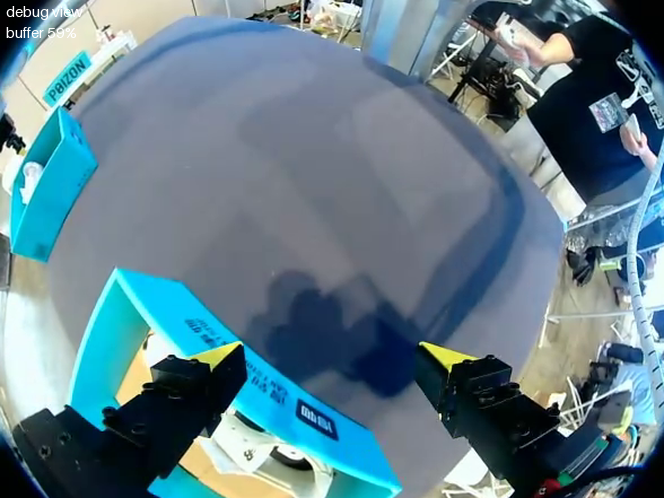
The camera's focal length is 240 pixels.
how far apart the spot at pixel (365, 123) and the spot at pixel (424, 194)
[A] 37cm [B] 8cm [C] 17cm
[C] 17cm

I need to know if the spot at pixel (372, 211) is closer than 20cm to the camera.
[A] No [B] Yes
[A] No

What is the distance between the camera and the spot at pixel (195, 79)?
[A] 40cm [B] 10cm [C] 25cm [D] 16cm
[A] 40cm

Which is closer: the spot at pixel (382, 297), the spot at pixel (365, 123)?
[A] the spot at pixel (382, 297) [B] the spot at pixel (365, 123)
[A] the spot at pixel (382, 297)

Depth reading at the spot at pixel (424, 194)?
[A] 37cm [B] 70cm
[A] 37cm

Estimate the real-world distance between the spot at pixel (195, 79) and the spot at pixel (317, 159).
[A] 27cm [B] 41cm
[B] 41cm

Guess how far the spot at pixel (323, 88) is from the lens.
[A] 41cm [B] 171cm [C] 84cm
[A] 41cm

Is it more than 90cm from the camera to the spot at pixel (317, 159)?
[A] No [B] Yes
[A] No

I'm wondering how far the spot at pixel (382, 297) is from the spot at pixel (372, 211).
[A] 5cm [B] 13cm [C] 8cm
[B] 13cm

